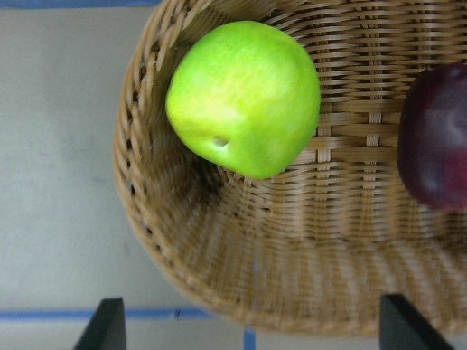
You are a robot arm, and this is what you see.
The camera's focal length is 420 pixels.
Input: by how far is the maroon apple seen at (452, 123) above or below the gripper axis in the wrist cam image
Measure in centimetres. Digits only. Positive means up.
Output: 6.6
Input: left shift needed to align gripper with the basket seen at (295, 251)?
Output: No.
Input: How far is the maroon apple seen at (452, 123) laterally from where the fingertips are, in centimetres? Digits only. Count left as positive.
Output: -11.4
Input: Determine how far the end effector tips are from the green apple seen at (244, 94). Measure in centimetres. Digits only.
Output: 9.7
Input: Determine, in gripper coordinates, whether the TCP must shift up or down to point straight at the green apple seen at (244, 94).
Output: up
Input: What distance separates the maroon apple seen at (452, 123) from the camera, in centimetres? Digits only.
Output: 22.5
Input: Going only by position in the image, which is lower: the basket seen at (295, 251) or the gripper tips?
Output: The gripper tips.
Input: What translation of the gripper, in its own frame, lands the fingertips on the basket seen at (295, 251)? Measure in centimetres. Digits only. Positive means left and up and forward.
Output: -4.2, -2.6, 13.3
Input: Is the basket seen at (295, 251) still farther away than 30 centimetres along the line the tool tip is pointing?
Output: No.
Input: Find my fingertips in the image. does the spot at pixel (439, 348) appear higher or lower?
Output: Lower.
